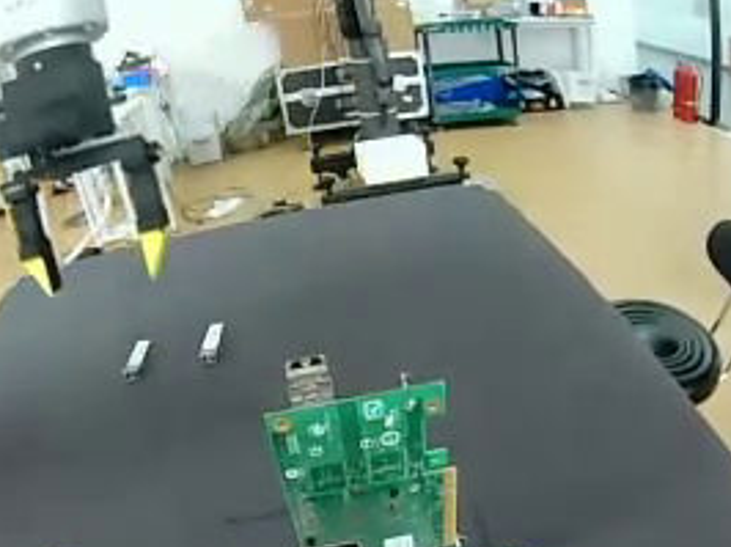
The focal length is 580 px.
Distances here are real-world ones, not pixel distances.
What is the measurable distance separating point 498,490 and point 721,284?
6.329 feet

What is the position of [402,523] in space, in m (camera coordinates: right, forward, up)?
(0.017, 0.231, -0.106)

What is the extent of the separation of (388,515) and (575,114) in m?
4.117

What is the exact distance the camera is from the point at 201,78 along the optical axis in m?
3.653

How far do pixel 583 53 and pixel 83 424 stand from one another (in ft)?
14.801

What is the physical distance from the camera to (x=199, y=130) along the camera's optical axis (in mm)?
3788

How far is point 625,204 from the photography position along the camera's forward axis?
2.466 metres

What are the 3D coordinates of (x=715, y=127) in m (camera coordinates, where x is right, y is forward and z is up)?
(2.508, 3.536, 1.133)

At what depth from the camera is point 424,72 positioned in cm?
353.7

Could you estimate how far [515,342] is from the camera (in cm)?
46.3

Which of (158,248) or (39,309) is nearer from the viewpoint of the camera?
(158,248)

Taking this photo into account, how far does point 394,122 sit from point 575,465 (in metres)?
2.309

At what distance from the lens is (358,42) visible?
233.8 cm

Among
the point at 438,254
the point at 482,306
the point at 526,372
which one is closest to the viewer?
the point at 526,372

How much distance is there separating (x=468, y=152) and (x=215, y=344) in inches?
116.82

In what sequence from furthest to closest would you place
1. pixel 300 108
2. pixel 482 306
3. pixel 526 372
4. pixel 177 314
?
pixel 300 108, pixel 177 314, pixel 482 306, pixel 526 372

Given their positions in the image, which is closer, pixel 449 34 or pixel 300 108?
pixel 300 108

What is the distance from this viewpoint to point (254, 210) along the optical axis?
8.978 feet

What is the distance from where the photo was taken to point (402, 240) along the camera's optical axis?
0.653 m

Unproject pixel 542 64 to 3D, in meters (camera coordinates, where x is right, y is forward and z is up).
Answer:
(1.356, 4.097, 1.622)

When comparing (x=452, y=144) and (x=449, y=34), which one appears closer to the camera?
(x=452, y=144)

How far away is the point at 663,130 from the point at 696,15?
43.06 inches

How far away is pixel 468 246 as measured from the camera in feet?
2.041
